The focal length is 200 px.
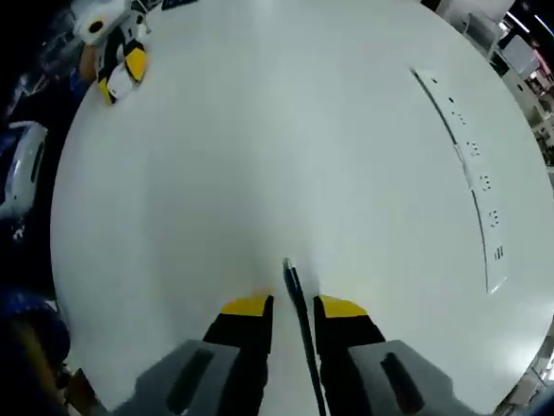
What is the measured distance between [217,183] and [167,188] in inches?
1.78

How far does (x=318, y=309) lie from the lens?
0.10 m

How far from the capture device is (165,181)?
5.76 inches

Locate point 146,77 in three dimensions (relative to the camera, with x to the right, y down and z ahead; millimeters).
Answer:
(-184, -178, 186)

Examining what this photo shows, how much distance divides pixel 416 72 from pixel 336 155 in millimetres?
201

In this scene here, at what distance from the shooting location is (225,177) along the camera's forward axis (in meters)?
0.14

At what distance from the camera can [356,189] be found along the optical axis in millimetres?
138

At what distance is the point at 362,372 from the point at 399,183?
0.460ft

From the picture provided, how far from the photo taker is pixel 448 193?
134mm

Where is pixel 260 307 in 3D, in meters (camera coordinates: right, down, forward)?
(-0.009, 0.051, 0.094)

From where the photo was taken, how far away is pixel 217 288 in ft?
0.41

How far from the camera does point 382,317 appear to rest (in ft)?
0.38

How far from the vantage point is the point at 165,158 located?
15.1 centimetres

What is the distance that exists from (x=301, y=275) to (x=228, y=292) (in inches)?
2.02

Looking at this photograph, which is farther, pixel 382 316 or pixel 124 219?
pixel 124 219

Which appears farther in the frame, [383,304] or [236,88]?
[236,88]
